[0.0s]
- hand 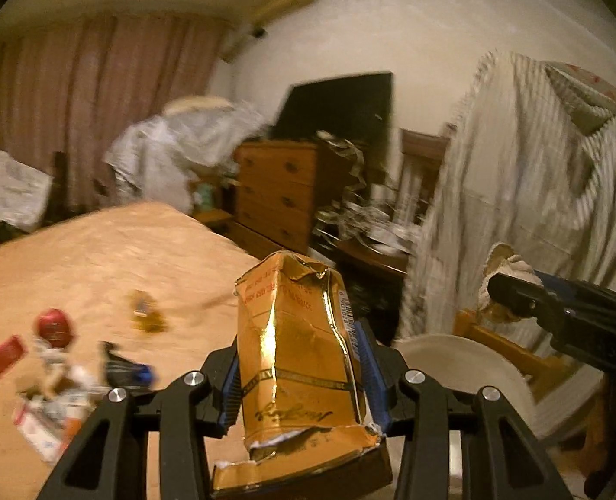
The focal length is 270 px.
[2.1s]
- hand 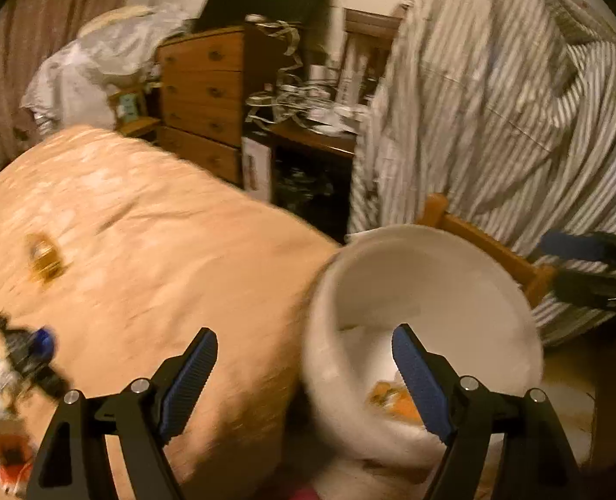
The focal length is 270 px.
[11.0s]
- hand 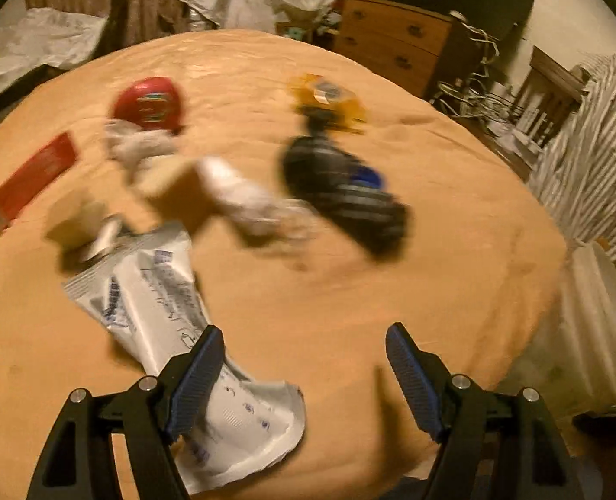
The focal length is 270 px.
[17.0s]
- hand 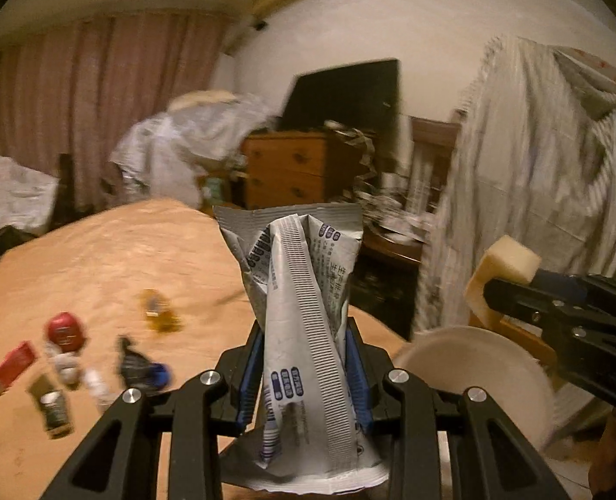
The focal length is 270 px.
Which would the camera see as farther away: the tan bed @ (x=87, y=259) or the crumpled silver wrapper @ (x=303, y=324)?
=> the tan bed
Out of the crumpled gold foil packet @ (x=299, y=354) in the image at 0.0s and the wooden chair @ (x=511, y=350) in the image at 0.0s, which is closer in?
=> the crumpled gold foil packet
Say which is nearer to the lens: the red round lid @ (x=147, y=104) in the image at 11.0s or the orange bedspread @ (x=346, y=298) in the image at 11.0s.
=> the orange bedspread
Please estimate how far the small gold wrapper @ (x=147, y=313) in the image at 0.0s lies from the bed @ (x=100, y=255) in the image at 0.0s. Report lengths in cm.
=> 46.5 centimetres
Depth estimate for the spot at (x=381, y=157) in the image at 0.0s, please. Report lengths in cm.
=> 142.0 centimetres
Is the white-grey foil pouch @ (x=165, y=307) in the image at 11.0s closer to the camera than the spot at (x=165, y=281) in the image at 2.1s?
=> yes
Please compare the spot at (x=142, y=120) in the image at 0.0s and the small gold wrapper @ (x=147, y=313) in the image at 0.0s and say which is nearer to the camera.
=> the small gold wrapper @ (x=147, y=313) in the image at 0.0s
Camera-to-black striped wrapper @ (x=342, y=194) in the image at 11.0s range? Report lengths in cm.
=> 16.6 centimetres
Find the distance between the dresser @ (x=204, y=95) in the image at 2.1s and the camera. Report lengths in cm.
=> 109.7 centimetres
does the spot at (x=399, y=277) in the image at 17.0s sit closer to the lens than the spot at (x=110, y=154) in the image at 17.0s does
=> yes
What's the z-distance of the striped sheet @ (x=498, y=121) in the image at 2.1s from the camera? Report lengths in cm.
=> 47.3 centimetres
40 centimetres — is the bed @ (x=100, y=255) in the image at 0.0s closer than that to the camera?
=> no
